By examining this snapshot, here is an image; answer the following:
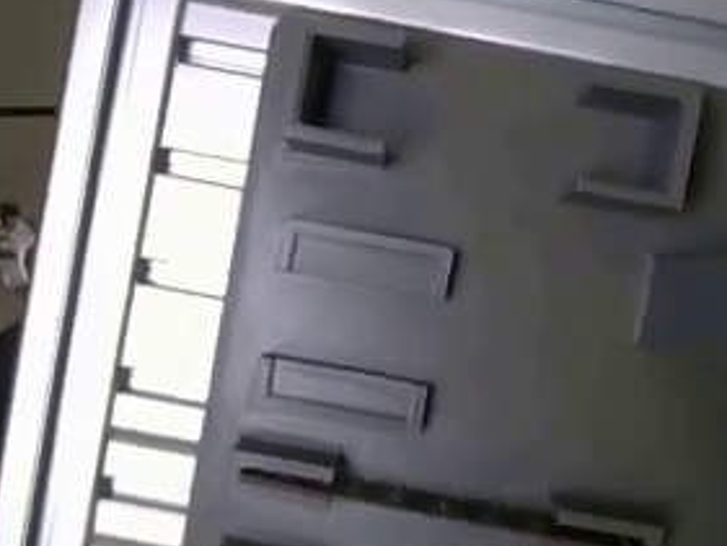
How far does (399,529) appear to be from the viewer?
0.353 m

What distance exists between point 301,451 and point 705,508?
0.468ft

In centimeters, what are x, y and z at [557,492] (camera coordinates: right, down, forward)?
(6.8, 7.7, 35.2)

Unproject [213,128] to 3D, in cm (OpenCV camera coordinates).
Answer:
(-5.3, -5.1, 36.4)

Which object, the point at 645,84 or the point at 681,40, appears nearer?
the point at 645,84

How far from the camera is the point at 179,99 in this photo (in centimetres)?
36.5

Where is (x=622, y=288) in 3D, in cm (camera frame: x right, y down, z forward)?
(8.9, 0.5, 35.0)

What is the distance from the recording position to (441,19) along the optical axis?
36.0cm

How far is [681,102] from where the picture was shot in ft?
1.030

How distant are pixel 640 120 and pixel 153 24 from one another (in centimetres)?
17.2

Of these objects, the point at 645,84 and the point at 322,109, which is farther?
the point at 322,109

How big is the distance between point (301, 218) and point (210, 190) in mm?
36

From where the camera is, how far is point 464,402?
352mm

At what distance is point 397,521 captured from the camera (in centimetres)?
35.3

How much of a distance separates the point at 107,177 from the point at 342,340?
0.337ft

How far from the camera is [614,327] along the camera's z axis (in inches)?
13.81

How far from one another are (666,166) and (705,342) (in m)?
0.083

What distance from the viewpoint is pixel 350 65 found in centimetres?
35.5

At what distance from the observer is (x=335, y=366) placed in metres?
0.349

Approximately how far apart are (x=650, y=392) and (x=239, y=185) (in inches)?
6.36
